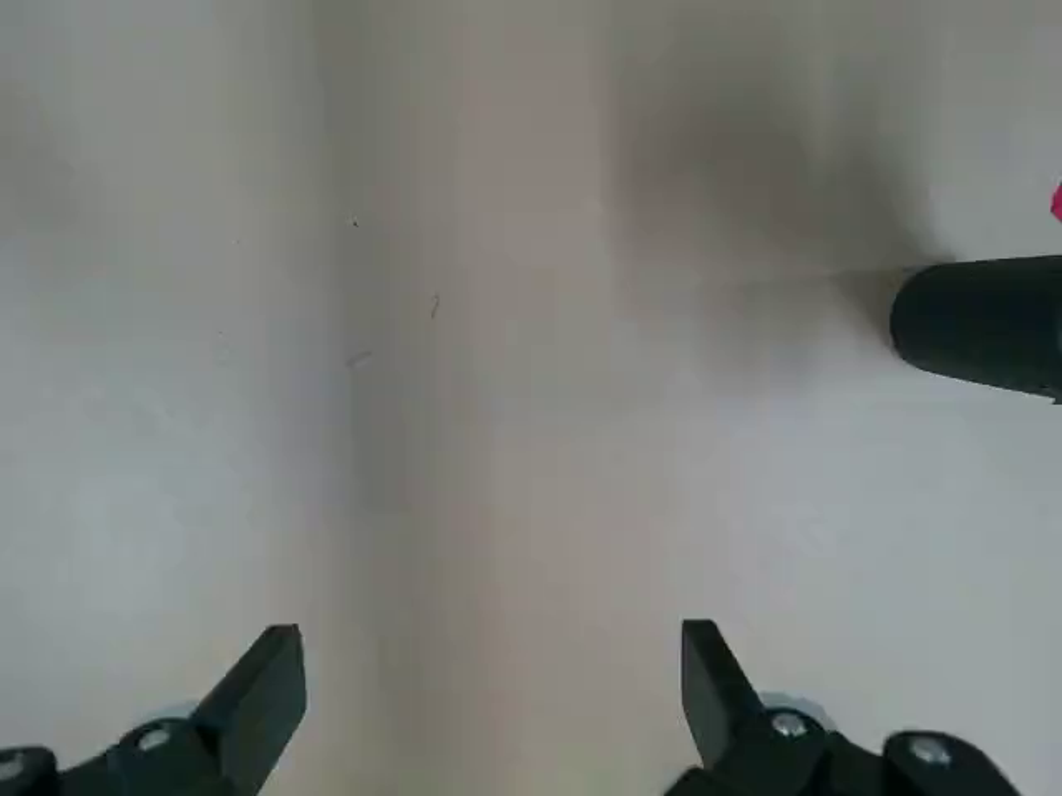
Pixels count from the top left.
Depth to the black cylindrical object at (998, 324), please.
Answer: 412 mm
